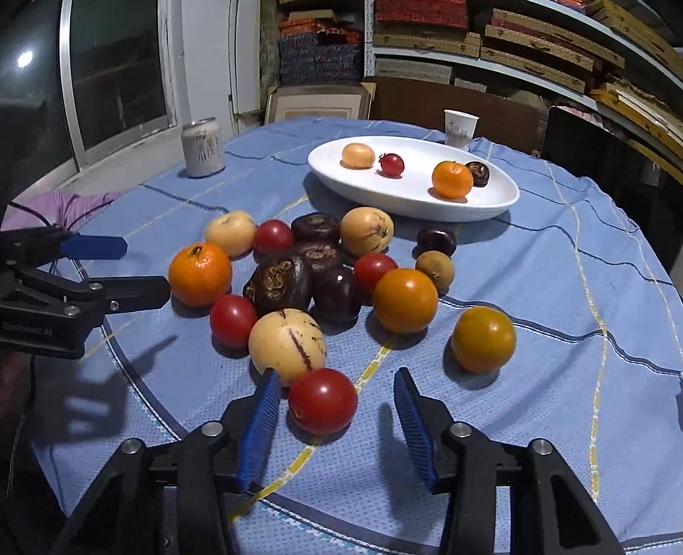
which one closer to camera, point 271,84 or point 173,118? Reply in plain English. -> Of the two, point 271,84 and point 173,118, the one nearest the camera is point 173,118.
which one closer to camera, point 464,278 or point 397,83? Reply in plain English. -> Of the two, point 464,278 and point 397,83, the one nearest the camera is point 464,278.
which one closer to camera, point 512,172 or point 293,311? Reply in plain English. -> Of the two, point 512,172 and point 293,311, the one nearest the camera is point 293,311.
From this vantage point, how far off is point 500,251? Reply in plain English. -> Point 500,251 lies at roughly 24.1 cm from the camera.
